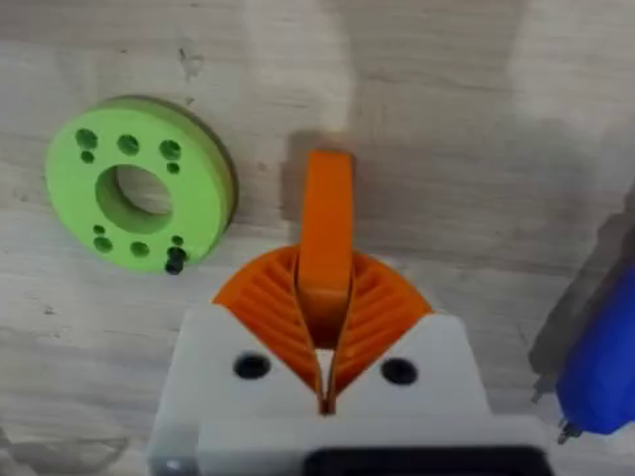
**Need depth of point [486, 81] from the camera.**
Point [486, 81] sits about 8.1 inches away.

**Which of the two, point [138, 40] or point [499, 311], is further from the camera?**
Point [499, 311] is the more distant one.

**what depth is point [53, 218] at**
Somewhere near 10.3 inches.

**Based on this photo, what's the distance between point [314, 245] and point [138, 40]?**
About 4.7 inches.

**Along the viewing direction, how far away is point [314, 245]?**
It's 7.5 inches away.

**What's the camera depth reading for point [183, 122]?**
Maybe 8.5 inches.

